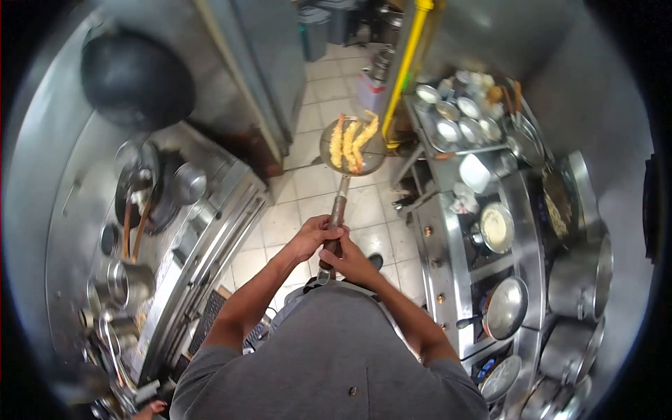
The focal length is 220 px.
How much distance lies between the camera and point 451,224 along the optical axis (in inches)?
30.98

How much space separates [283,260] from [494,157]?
981mm

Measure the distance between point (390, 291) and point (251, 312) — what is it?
0.29m

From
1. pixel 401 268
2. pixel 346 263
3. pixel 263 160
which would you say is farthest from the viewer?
pixel 401 268

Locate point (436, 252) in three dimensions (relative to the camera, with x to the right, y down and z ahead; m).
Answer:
(0.490, 0.202, 0.908)

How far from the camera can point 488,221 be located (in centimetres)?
73.6

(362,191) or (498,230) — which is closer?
(498,230)

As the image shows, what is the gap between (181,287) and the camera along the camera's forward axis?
2.729 ft

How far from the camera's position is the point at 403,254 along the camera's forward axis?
146.0cm

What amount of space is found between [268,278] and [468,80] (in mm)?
1108

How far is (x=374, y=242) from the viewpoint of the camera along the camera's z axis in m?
1.47

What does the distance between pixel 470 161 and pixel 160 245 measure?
151.7 cm

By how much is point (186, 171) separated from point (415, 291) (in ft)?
5.17

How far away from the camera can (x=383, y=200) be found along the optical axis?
1578mm

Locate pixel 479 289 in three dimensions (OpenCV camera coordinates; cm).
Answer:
(64.7, 35.0, 72.9)

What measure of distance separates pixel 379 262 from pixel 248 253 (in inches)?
37.66

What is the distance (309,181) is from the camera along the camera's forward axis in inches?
64.36

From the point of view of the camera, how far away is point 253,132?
3.366 ft

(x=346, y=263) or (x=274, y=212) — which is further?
(x=274, y=212)

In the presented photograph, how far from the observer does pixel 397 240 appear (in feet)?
4.86

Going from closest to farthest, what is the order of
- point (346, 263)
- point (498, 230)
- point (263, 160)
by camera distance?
point (346, 263), point (498, 230), point (263, 160)

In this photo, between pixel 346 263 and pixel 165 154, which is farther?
pixel 165 154

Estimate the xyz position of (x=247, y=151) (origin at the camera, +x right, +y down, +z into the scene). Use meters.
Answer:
(-0.482, -0.333, 1.145)
